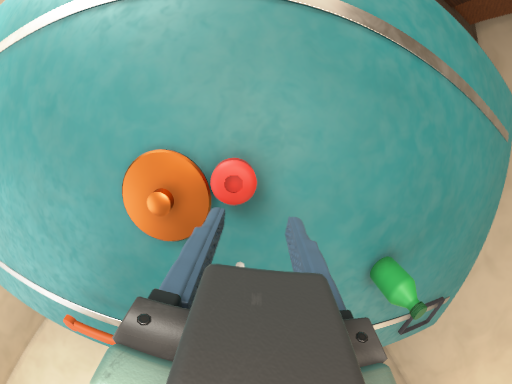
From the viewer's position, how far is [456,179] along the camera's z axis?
33.0 centimetres

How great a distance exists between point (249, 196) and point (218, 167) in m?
0.06

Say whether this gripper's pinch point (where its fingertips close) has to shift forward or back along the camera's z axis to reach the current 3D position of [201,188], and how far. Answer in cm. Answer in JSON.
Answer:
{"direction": "forward", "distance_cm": 11.0}

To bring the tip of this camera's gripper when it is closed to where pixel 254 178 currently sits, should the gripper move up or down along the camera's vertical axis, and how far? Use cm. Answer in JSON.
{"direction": "up", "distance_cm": 4.2}

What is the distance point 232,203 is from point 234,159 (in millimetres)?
58

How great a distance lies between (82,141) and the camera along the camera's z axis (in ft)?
0.79

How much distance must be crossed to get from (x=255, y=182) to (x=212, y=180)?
5.5cm

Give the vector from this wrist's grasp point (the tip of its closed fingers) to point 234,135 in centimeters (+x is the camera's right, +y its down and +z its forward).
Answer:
(-2.9, -10.0, 10.0)

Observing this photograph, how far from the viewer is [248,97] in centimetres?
25.2

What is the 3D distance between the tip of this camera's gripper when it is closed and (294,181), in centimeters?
14.4

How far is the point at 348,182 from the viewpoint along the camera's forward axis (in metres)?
0.30

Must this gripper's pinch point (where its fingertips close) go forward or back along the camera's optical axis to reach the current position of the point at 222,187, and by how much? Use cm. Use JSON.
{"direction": "forward", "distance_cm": 9.4}

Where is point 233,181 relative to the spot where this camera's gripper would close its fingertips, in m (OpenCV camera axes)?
(-0.029, -0.038, 0.096)

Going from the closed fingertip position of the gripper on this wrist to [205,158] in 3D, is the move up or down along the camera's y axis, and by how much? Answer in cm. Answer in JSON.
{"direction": "up", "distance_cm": 7.0}

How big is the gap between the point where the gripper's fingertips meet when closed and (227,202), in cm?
11.0

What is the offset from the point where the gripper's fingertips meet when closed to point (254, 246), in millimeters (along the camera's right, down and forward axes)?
(-2, 63, 155)

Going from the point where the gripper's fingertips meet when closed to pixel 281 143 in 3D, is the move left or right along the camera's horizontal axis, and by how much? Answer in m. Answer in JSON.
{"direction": "right", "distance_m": 0.035}

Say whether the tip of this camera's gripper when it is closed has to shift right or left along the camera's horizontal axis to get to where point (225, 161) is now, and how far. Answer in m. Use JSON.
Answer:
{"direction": "left", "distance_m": 0.039}

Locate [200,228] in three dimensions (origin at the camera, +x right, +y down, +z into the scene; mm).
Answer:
(-35, 23, 125)

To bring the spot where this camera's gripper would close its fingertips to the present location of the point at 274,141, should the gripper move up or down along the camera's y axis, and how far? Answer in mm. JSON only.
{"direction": "up", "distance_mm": 93}
